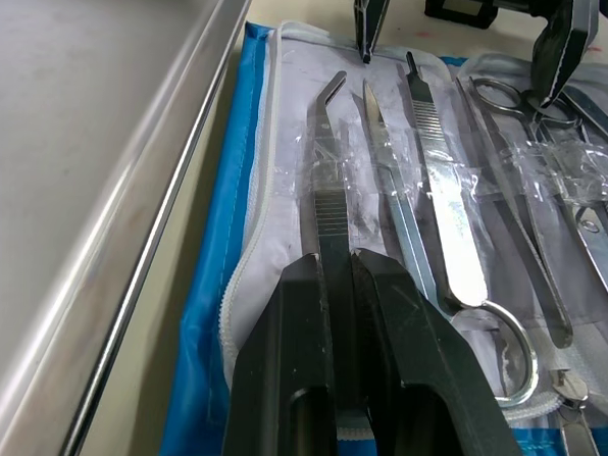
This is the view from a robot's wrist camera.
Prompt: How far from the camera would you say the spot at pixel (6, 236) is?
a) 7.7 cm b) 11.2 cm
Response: b)

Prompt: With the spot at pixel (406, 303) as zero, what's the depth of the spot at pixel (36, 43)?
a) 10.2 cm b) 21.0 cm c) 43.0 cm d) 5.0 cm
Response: a)

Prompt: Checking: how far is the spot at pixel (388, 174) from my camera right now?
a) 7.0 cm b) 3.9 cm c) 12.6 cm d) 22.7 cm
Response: c)

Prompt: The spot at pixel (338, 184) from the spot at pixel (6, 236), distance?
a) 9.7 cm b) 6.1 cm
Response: a)

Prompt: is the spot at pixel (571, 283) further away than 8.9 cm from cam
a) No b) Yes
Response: b)

